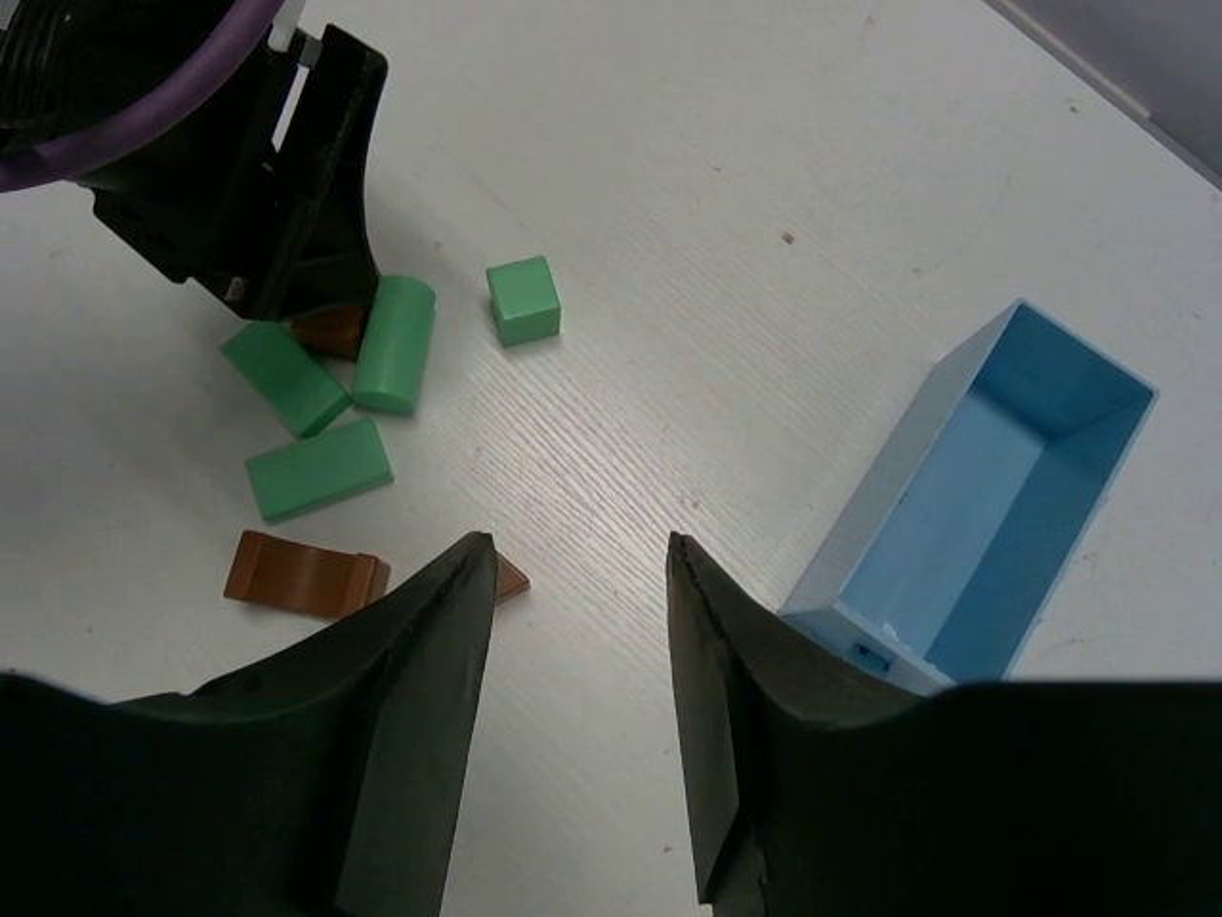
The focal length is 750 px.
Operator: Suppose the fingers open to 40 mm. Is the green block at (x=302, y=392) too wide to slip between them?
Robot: No
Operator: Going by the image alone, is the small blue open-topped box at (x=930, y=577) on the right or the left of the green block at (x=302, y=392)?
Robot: Right
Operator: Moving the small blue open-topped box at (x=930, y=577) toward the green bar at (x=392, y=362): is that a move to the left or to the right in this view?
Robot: Left
